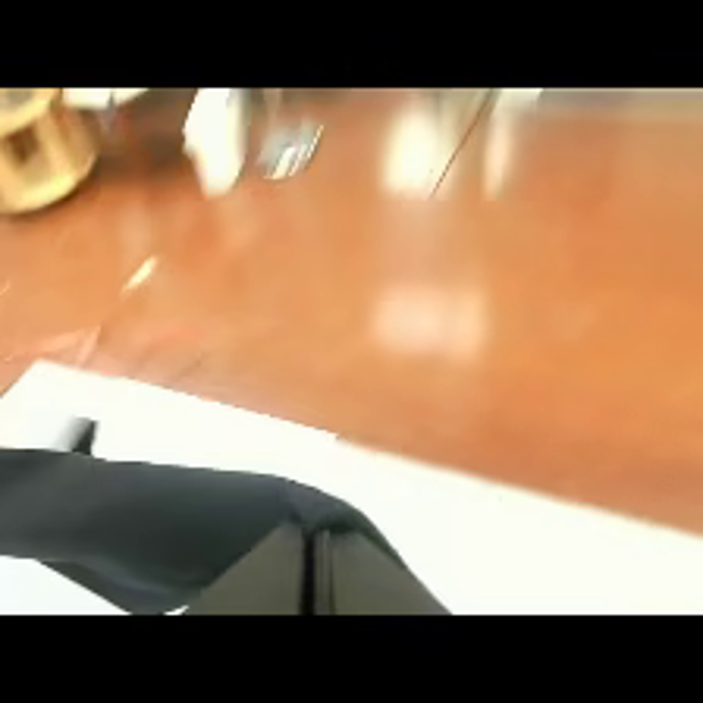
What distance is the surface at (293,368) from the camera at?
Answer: around 0.924m
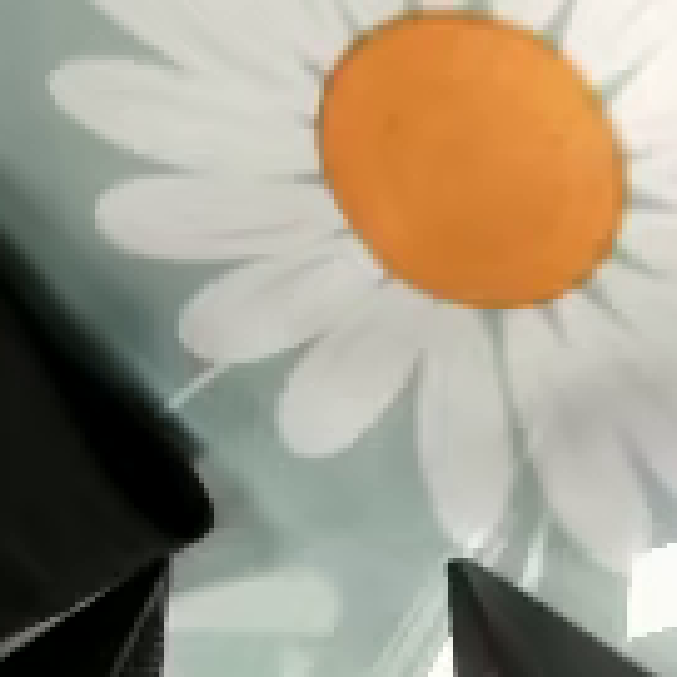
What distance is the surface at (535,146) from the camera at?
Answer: around 0.138m
